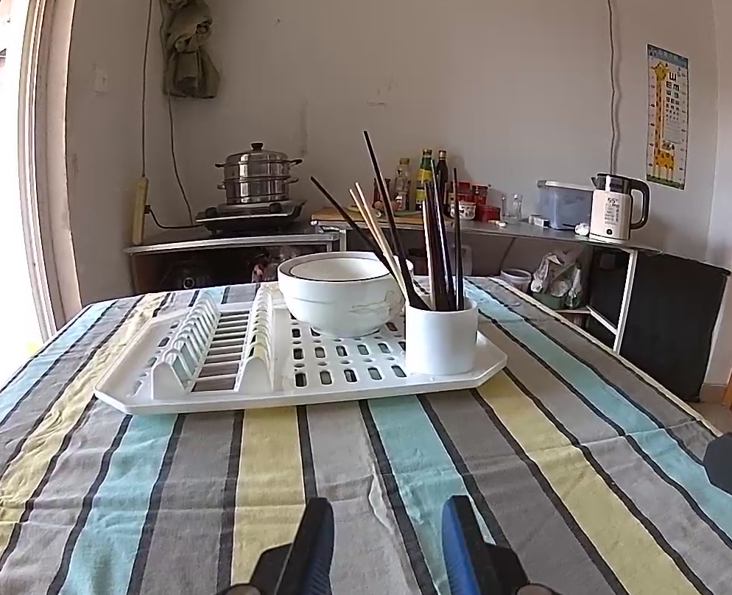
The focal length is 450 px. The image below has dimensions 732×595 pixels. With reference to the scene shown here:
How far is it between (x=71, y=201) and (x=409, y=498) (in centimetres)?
129.4

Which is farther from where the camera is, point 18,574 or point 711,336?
point 711,336

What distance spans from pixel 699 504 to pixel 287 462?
30.1 cm

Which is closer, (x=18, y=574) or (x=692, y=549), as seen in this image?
(x=18, y=574)

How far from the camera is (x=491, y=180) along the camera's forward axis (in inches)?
70.29

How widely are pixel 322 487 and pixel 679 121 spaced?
2.254m

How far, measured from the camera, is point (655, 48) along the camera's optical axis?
156.1 centimetres

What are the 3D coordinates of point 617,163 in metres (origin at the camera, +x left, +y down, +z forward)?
(-1.082, -0.649, 1.731)

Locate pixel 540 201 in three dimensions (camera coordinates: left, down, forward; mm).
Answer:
(-694, -414, 1722)

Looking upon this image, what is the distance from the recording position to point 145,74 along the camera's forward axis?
4.564 feet

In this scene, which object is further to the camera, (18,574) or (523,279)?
(523,279)

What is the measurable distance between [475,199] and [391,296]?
1407 millimetres

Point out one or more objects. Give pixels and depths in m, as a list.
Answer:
- kettle (617, 209): 1.348 m
- white bowl (339, 296): 0.460 m
- white cup (443, 336): 0.394 m
- steel pot (256, 179): 1.513 m
- white drying rack (303, 376): 0.416 m
- striped cloth table (246, 514): 0.241 m

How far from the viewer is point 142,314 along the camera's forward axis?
2.058 ft

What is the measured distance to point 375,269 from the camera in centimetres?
55.5

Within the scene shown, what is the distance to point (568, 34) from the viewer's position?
5.249 feet

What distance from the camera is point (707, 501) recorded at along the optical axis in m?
0.233

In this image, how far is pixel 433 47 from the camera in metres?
1.669
